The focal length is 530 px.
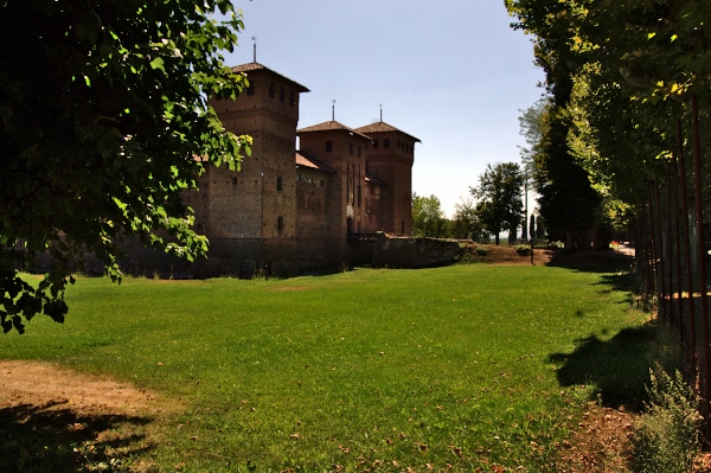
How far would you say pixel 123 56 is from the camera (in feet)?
13.9

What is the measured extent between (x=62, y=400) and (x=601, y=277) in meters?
25.3

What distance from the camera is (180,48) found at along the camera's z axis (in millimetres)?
5582

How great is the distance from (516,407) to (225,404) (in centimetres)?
375

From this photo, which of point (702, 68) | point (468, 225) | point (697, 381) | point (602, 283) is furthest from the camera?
point (468, 225)

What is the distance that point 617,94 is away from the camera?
428 inches

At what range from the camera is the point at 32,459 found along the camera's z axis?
4918mm

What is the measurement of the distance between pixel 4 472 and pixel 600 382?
7.05m

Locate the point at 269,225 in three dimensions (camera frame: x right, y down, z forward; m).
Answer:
(-6.24, -0.77, 38.62)

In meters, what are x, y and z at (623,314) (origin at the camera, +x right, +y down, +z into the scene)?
(6.96, 2.03, 13.78)

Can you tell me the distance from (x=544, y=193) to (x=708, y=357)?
3994 centimetres

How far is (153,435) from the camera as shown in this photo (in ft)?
19.6

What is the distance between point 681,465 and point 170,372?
7.44 meters

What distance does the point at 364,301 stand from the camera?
18.7 metres

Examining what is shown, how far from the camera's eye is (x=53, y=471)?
4.74 m

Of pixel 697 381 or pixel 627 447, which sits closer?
pixel 627 447

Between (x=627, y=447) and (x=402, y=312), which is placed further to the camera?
(x=402, y=312)

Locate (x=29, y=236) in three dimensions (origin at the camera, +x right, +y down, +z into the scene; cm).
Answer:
(-260, 0, 423)

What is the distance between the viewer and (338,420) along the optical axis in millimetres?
6348

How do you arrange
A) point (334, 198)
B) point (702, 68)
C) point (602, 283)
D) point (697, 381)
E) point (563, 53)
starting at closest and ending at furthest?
point (702, 68) < point (697, 381) < point (563, 53) < point (602, 283) < point (334, 198)

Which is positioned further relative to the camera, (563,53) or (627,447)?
(563,53)

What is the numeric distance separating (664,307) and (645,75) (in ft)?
20.4

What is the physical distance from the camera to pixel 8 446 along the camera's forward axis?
522 cm
